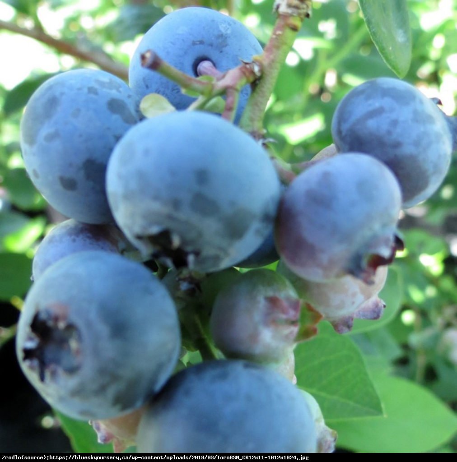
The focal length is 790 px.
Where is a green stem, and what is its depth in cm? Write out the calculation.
Pixel: (269, 72)
Opposite edges: (249, 132), (289, 15)
Size in pixels = √((289 − 249)² + (132 − 15)²) = 124 px
Physical size ≈ 1.5 cm
Depth = focal length × physical size / size in pixels = 790 × 1.5 / 124 = 9.6 cm
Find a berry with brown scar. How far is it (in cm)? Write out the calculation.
Pixel: (98, 334)
Opposite edges: (88, 419), (106, 251)
Size in pixels = √((106 − 88)² + (419 − 251)²) = 169 px
Physical size ≈ 1.7 cm
Depth = focal length × physical size / size in pixels = 790 × 1.7 / 169 = 7.9 cm
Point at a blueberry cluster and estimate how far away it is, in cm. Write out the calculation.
Pixel: (201, 243)
Opposite edges: (68, 415), (379, 78)
Size in pixels = √((379 − 68)² + (415 − 78)²) = 459 px
Physical size ≈ 4.8 cm
Depth = focal length × physical size / size in pixels = 790 × 4.8 / 459 = 8.3 cm
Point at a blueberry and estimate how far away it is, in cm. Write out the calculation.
Pixel: (227, 412)
Opposite edges: (143, 415), (310, 412)
Size in pixels = √((310 − 143)² + (415 − 412)²) = 167 px
Physical size ≈ 1.7 cm
Depth = focal length × physical size / size in pixels = 790 × 1.7 / 167 = 8.0 cm
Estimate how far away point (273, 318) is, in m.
0.089
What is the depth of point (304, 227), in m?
0.083
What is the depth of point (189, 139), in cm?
7.7
